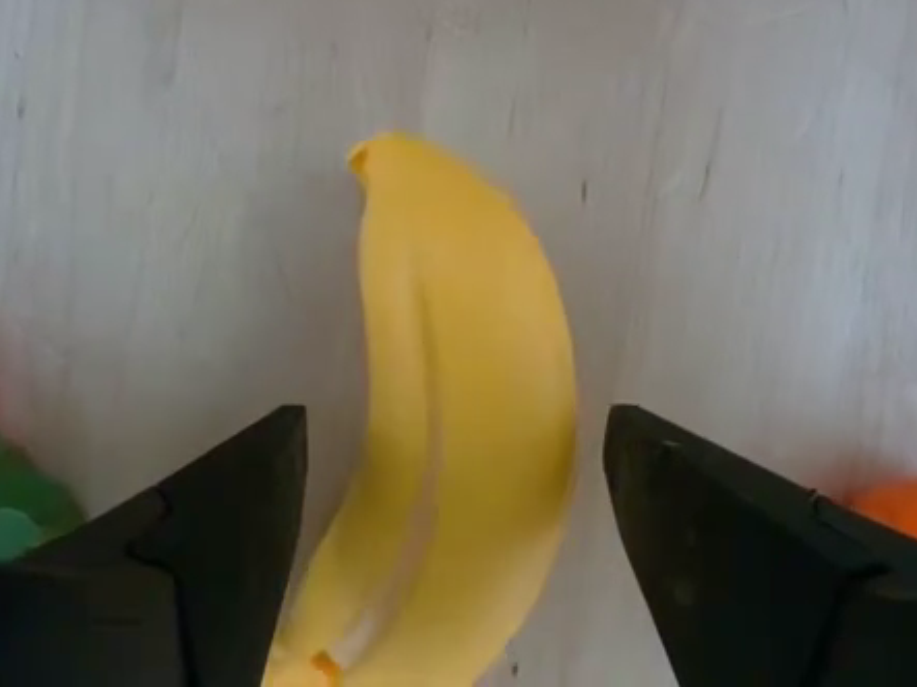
Q: What's the lateral misalignment of the banana near (429,563) relative to the jaws? Measure in metres.
A: 0.003 metres left.
Q: What's the vertical misalignment between the gripper heading and the banana near (429,563), seen in the wrist cam? Measure in metres.
A: 0.010 metres down.
